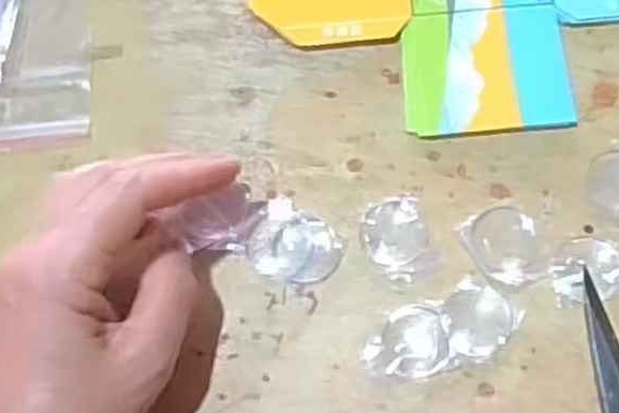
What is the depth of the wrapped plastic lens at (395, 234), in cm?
35.0
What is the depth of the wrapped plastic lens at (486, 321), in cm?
33.5
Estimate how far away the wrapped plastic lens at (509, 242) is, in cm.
34.8
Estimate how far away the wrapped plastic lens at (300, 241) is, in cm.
35.1
